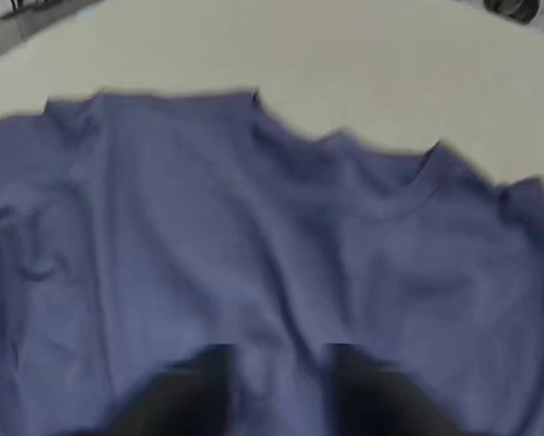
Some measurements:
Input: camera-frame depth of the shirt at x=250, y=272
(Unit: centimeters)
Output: 21 cm.
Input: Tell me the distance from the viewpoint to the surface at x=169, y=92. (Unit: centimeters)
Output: 34 cm.
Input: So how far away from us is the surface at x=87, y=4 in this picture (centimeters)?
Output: 236 cm.
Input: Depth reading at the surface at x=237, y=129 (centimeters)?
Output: 29 cm.
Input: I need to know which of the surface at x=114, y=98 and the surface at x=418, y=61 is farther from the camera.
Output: The surface at x=418, y=61.
